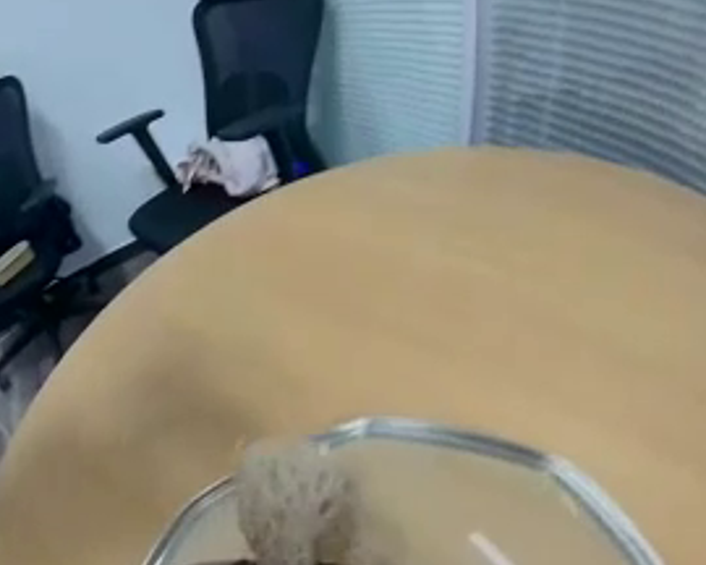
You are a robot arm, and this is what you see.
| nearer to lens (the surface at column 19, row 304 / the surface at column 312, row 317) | surface at column 312, row 317 |
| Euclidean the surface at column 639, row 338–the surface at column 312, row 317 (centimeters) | 28 |
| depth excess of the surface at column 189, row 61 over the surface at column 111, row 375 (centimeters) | 127 |
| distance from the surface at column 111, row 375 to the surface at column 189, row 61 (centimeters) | 171 |
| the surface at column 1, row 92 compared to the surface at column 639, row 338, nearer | surface at column 639, row 338 |
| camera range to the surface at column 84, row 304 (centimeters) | 144 |
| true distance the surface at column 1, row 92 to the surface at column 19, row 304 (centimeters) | 81 |
